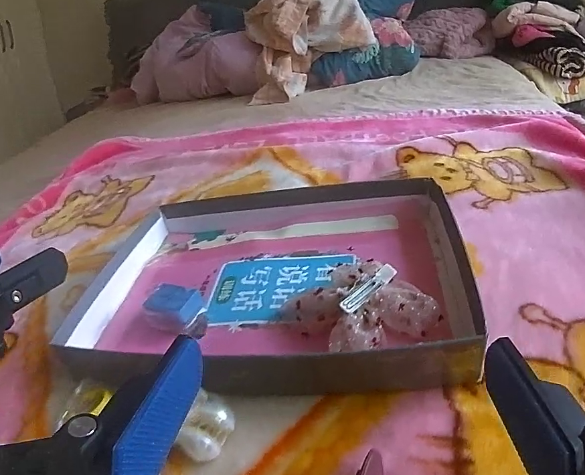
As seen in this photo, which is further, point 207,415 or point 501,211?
point 501,211

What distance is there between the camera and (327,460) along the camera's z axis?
0.649 feet

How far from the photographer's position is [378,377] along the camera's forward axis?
0.22m

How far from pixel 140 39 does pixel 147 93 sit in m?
0.76

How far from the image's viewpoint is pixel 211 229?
0.46 metres

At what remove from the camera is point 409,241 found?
367mm

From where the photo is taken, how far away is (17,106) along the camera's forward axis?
226.3cm

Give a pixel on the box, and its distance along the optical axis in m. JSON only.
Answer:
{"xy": [279, 371], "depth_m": 0.230}

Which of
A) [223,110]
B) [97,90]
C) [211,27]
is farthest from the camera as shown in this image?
[97,90]

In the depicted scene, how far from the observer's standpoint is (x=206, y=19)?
181.0 cm

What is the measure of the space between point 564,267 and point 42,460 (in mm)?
356

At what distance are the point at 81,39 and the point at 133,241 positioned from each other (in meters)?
2.71

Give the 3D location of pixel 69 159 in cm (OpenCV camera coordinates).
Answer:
(-65.6, -22.2, 106.1)

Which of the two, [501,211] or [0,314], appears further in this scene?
[501,211]

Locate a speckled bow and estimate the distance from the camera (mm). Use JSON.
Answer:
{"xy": [367, 311], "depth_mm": 261}

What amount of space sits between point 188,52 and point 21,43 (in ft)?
6.18

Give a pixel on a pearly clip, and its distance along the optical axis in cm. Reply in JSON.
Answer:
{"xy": [205, 428], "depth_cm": 21.1}

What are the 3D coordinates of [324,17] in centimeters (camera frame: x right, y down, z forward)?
(8.1, -65.2, 109.6)

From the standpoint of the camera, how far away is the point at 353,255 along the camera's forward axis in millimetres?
362

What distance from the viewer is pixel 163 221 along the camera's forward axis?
46.0 cm
